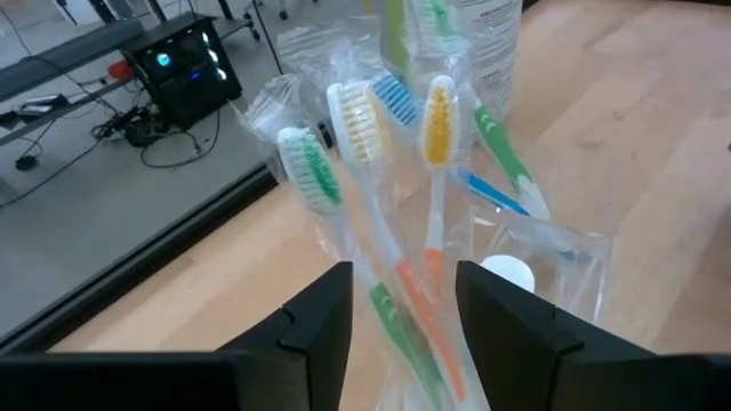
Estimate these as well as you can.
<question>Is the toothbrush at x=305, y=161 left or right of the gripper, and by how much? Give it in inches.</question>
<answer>left by 1.2 in</answer>
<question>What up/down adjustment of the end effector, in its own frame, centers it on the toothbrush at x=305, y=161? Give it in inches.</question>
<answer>up by 1.2 in</answer>
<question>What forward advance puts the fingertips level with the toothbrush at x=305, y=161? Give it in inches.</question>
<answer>approximately 0.6 in</answer>
